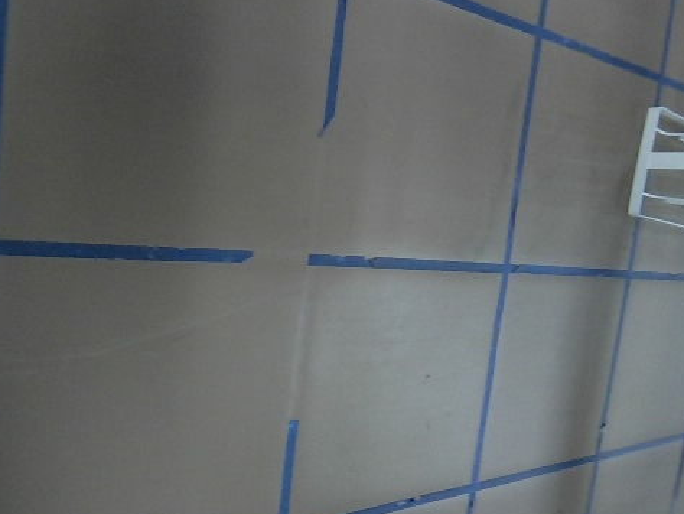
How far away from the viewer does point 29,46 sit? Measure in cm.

About 40.8cm

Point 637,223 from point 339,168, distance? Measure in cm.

About 46.6cm

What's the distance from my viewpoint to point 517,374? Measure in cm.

About 73.6cm

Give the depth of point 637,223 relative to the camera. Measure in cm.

About 84.3cm

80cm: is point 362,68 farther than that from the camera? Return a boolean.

False

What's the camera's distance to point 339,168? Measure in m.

About 0.558m

